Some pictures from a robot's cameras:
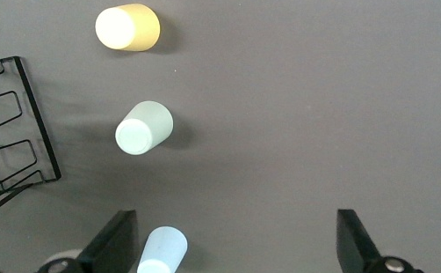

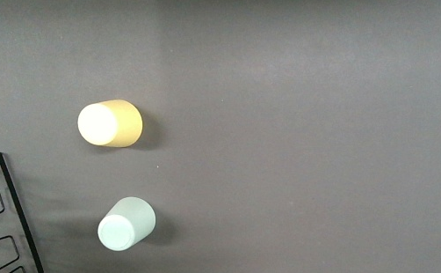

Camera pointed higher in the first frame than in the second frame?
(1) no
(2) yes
(1)
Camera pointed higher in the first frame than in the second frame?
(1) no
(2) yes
(1)
